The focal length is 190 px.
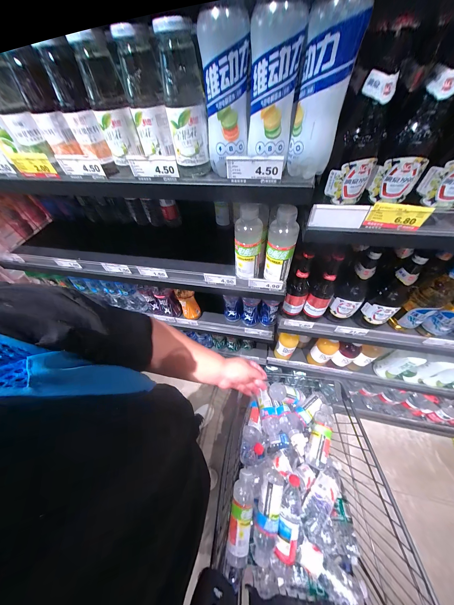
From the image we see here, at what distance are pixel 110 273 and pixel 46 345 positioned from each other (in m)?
0.480

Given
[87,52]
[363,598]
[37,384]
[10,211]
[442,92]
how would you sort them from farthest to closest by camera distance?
1. [10,211]
2. [363,598]
3. [87,52]
4. [442,92]
5. [37,384]

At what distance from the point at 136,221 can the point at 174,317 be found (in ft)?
1.437

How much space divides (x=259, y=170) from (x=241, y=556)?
955 millimetres

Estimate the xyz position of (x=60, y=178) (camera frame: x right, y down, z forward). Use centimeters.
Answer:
(-34.1, -25.5, 39.9)

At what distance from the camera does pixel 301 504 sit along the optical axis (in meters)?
0.635

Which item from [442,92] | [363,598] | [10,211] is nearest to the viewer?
[442,92]

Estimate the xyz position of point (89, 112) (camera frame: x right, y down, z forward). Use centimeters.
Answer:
(-22.6, -31.2, 31.9)

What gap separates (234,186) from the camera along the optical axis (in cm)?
33.9

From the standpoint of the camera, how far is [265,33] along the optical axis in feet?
0.722

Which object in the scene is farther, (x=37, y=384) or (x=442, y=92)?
(x=442, y=92)

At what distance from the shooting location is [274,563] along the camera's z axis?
0.572m

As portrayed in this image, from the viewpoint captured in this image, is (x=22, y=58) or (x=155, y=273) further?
(x=155, y=273)

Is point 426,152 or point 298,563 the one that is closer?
point 426,152

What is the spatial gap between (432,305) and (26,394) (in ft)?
2.668

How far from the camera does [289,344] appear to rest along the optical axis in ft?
2.696

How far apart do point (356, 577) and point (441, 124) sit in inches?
44.44

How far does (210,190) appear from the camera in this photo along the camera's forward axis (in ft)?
1.139

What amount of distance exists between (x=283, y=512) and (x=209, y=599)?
427 millimetres

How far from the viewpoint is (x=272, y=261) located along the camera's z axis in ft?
1.573

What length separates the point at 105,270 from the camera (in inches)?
24.70

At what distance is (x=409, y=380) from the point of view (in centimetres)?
84.6

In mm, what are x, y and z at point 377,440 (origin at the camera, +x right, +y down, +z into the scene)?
(903, 825, 1165)
